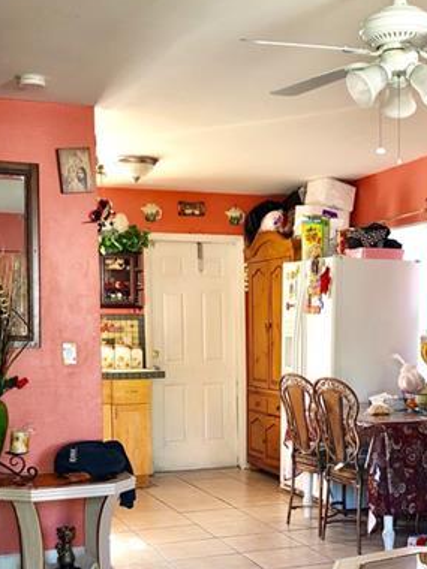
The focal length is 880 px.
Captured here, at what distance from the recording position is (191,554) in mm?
5001

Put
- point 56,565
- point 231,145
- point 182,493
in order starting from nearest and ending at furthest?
point 56,565 < point 231,145 < point 182,493

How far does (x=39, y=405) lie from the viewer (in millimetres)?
4725

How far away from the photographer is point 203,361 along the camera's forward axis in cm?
802

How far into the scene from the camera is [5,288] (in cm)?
467

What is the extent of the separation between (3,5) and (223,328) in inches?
196

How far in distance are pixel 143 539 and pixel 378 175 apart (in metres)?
3.25

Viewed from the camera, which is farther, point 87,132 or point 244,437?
point 244,437

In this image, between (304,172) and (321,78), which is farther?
(304,172)

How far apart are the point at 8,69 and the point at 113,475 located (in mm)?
1996

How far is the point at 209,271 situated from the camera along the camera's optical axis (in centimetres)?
805

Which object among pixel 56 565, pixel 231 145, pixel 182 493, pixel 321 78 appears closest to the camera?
pixel 321 78

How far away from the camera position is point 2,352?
4416mm

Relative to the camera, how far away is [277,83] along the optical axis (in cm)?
433

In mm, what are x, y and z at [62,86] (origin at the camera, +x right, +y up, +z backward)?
(-715, 939, -4441)

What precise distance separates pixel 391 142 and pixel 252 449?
3310 millimetres

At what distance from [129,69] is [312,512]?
332cm

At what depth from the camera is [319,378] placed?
19.1 feet

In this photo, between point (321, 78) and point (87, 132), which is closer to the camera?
point (321, 78)

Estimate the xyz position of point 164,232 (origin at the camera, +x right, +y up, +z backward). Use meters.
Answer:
(-0.42, 0.44, -7.84)

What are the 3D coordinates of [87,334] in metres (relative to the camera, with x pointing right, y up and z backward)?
(-0.67, -0.28, -4.82)

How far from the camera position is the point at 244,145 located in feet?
18.9

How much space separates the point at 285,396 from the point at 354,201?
77.7 inches
